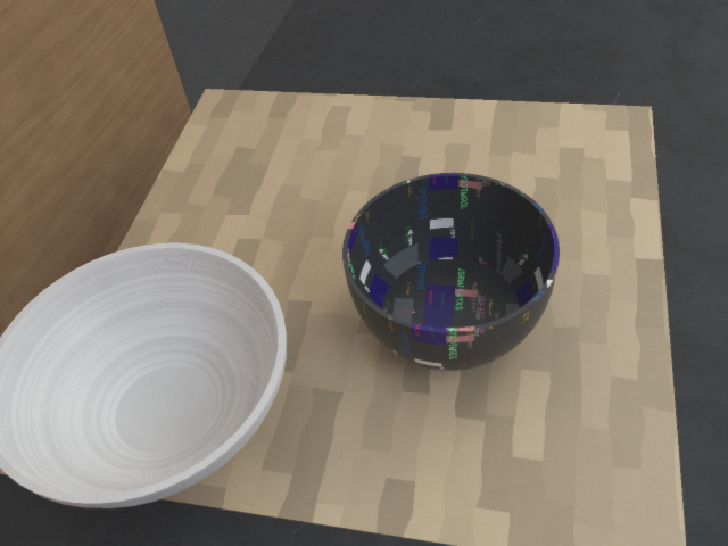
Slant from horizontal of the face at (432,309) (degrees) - 0 degrees
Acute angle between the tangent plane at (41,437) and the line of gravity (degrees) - 43 degrees
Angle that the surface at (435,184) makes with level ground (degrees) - 89 degrees
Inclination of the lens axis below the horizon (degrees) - 49 degrees
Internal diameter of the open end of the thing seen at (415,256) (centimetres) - 12.5 cm
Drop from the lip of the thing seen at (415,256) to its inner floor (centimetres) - 6.3 cm
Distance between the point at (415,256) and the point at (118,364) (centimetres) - 21.4 cm
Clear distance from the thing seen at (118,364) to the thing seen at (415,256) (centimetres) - 4.3 cm
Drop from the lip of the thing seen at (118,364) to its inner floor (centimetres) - 5.9 cm
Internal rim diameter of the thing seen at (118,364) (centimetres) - 16.9 cm
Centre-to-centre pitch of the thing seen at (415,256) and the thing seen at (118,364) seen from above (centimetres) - 19.7 cm
